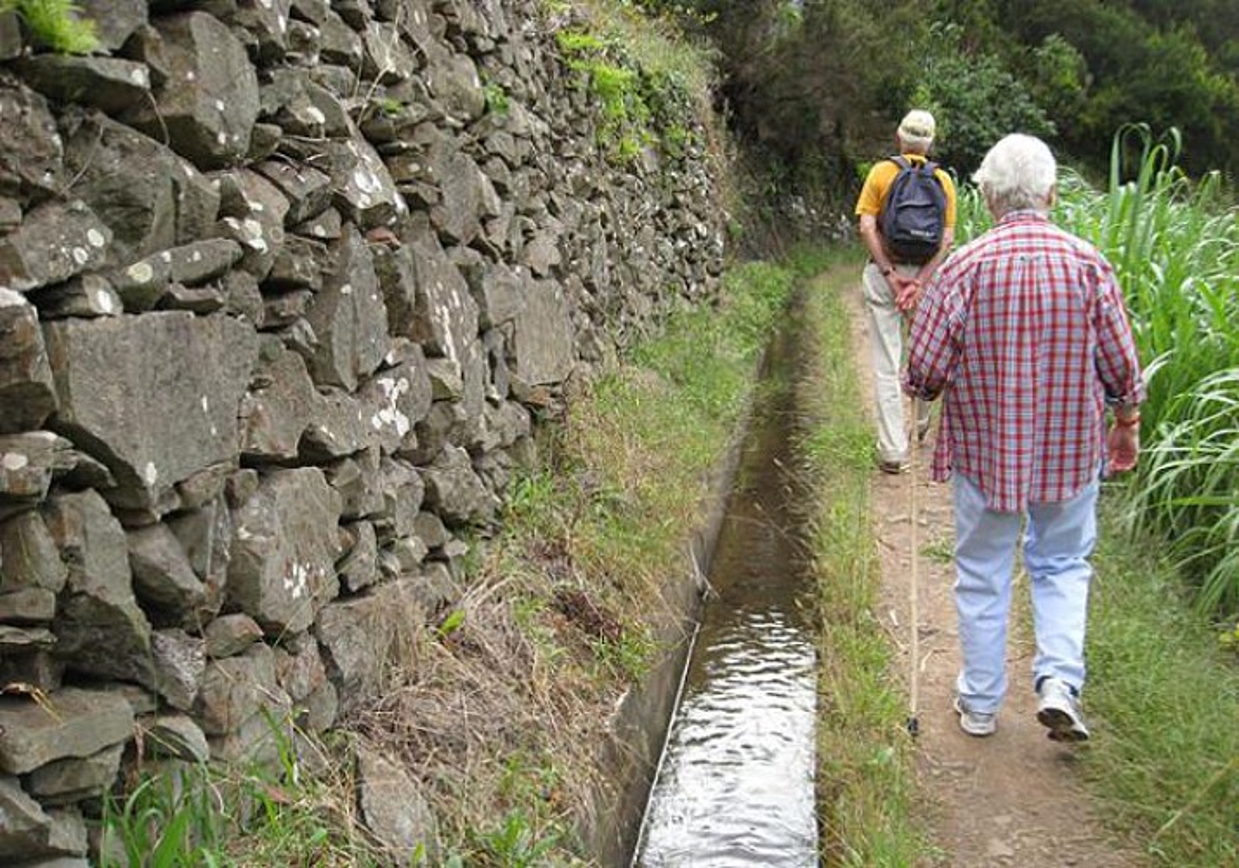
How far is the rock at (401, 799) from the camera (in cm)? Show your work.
Endpoints: (356, 747), (429, 867)
Physical size ≈ 37.9 cm
Size in pixels = sqrt((429 - 356)^2 + (867 - 747)^2) = 140 px
Focal length ≈ 1190 px
Depth = focal length * physical size / size in pixels = 1190 * 37.9 / 140 = 322.1 cm
